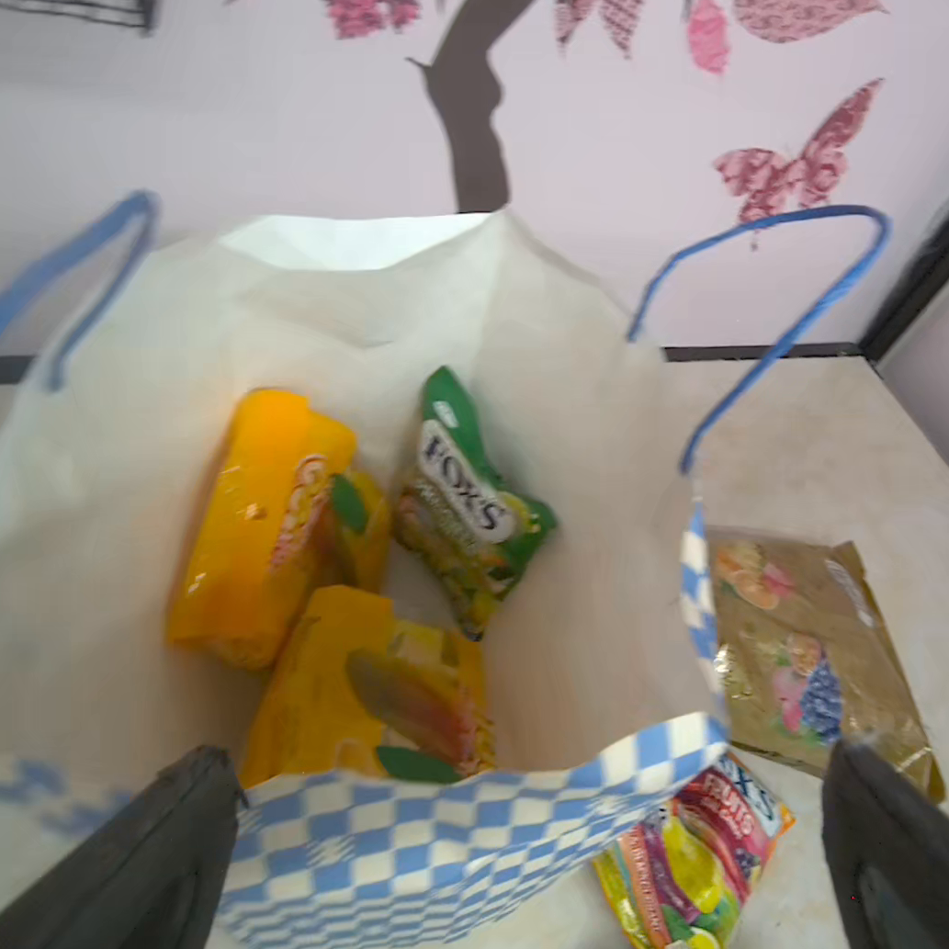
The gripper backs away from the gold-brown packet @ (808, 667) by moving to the left.
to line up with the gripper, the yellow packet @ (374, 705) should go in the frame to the right.
